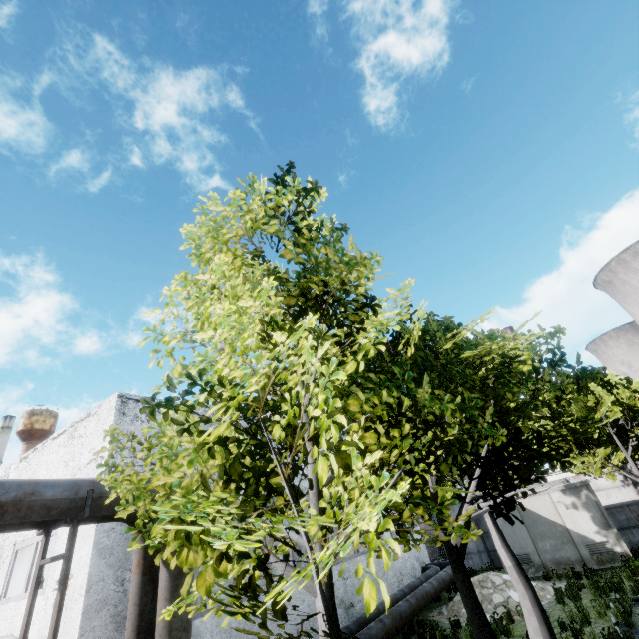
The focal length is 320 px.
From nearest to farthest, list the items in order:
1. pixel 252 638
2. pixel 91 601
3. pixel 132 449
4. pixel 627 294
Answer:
1. pixel 132 449
2. pixel 91 601
3. pixel 252 638
4. pixel 627 294

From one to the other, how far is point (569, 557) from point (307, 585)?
61.5 feet

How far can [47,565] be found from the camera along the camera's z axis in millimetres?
24453

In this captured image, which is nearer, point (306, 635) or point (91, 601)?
point (306, 635)

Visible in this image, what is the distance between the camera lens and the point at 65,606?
6551 millimetres

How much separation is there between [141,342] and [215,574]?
8.79 ft

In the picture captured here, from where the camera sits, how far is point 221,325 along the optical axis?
3984mm

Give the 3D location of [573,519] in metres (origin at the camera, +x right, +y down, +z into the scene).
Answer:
(12.41, 9.78, 15.60)

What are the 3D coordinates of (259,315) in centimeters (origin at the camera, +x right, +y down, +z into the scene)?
(-79, -6, 419)

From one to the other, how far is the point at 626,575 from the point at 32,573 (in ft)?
65.7

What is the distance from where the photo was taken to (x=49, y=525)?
5602mm

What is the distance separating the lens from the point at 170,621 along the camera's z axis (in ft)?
18.1

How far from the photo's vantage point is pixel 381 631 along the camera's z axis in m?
9.48

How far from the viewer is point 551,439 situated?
659 cm

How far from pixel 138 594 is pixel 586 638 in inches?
470

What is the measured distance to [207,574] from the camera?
3441 millimetres

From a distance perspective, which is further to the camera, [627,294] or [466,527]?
[627,294]

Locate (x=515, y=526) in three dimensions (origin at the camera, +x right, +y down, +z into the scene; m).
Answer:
(10.28, 10.85, 16.73)

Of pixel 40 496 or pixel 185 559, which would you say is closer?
pixel 185 559

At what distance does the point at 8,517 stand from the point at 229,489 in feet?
11.3

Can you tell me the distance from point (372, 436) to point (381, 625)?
31.7 feet

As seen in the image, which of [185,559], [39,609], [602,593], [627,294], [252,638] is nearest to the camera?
[185,559]

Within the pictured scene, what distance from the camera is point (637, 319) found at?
75375 mm
